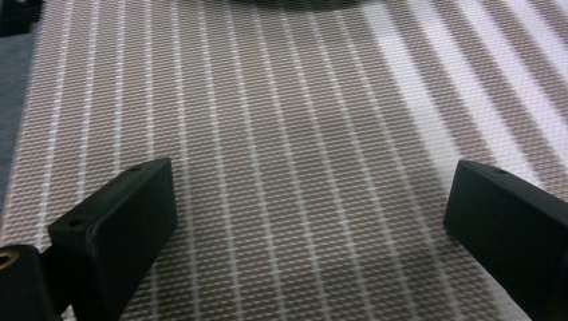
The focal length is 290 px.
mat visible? Yes.
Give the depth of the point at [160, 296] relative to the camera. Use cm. 8.9
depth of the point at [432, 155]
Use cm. 10.7
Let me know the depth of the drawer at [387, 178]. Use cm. No drawer visible.
